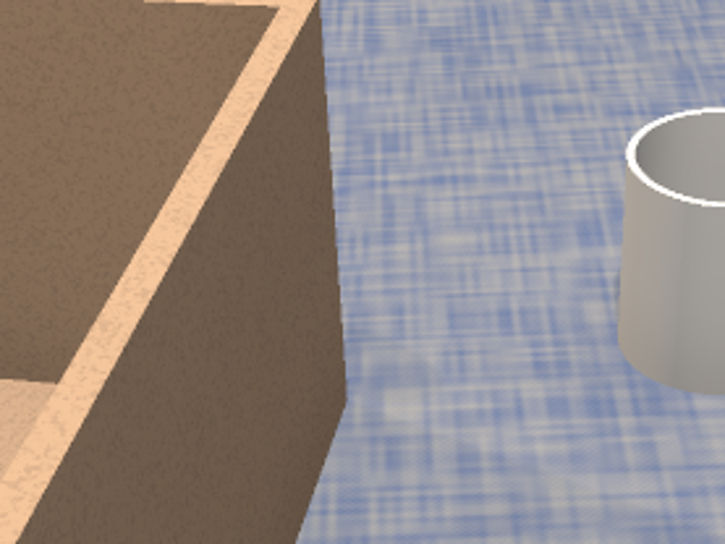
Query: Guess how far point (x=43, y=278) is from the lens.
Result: around 65.0 cm
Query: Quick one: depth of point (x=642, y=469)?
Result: around 62.0 cm
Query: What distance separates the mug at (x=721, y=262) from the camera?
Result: around 62.3 cm
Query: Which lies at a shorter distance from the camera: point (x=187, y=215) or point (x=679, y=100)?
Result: point (x=187, y=215)
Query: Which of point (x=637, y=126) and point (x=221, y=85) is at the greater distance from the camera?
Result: point (x=637, y=126)
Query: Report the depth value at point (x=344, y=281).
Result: around 73.6 cm
